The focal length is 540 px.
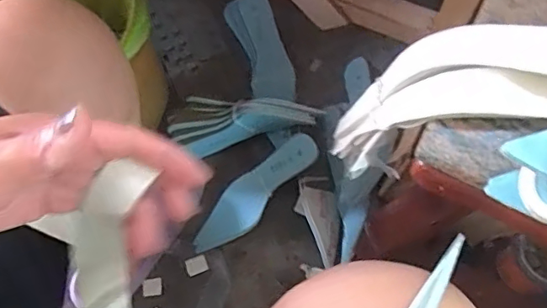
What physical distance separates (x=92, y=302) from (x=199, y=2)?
708 mm

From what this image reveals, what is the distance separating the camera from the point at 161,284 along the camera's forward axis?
848 mm

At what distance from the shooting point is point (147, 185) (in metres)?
0.302

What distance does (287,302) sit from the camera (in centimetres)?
43.3

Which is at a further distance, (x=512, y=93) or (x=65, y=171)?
(x=512, y=93)

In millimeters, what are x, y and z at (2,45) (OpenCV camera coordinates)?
(-223, -90, 444)

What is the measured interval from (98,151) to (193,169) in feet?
0.166

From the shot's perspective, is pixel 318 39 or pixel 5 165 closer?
pixel 5 165

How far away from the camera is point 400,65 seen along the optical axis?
448mm

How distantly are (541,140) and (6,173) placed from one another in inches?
11.81

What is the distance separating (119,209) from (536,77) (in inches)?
12.22

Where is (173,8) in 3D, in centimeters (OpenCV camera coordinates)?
(-18.8, -27.4, 101.9)

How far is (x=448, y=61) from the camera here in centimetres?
41.5

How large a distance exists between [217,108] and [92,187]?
59.0cm

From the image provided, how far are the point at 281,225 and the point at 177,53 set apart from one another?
1.225 ft

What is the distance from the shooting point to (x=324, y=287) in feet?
1.402

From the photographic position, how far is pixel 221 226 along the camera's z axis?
0.859 m

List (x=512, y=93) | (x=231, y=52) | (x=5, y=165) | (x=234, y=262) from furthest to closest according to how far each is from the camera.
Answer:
(x=231, y=52) → (x=234, y=262) → (x=512, y=93) → (x=5, y=165)

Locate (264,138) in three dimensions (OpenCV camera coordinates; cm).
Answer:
(-1.5, -2.6, 90.1)

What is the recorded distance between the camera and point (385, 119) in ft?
1.472

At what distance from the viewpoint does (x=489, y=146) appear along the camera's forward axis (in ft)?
1.352

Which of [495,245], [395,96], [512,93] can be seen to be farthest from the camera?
[495,245]
